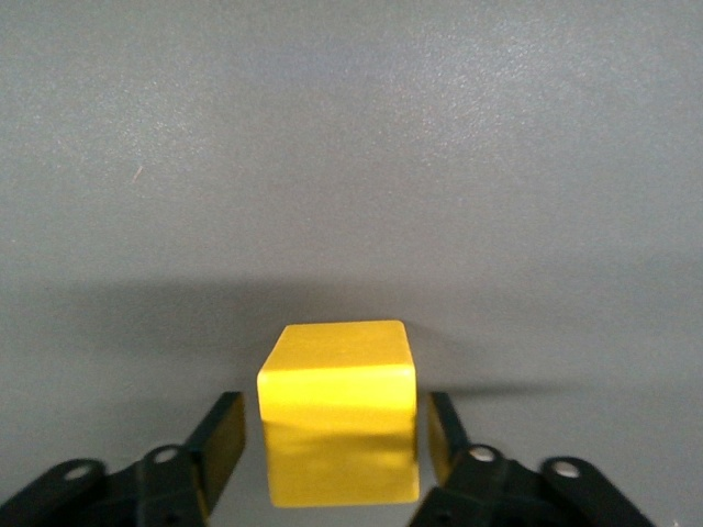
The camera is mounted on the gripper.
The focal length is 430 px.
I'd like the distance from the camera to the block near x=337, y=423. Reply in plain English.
That's 131 millimeters.
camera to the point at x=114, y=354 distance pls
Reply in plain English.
185 millimeters.
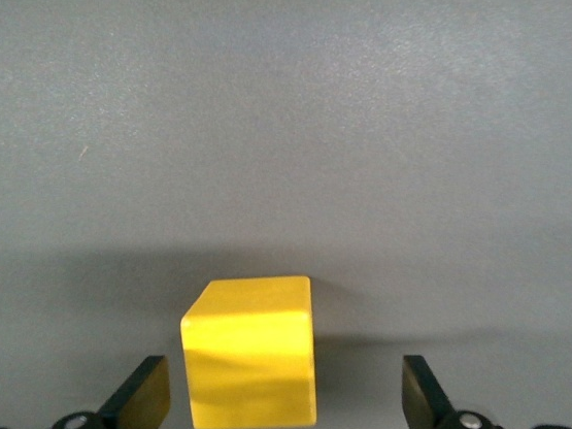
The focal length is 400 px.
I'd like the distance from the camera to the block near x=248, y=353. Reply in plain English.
That's 149 millimeters.
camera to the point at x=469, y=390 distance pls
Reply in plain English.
205 millimeters.
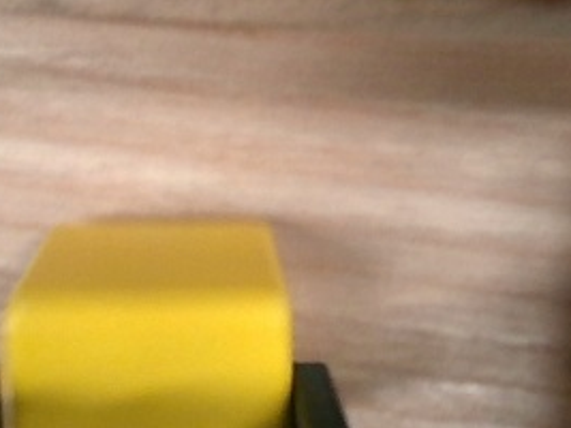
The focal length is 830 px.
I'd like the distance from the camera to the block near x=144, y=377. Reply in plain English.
That's 146 millimeters.
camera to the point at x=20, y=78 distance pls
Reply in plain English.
180 millimeters.
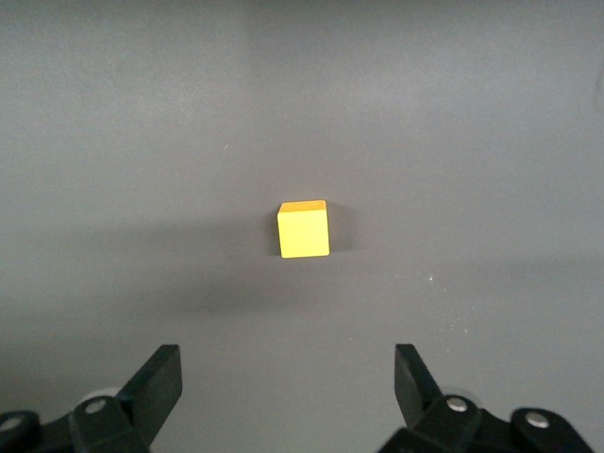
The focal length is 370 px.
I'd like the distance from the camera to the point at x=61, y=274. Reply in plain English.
That's 453 millimeters.
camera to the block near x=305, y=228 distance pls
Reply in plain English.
374 millimeters.
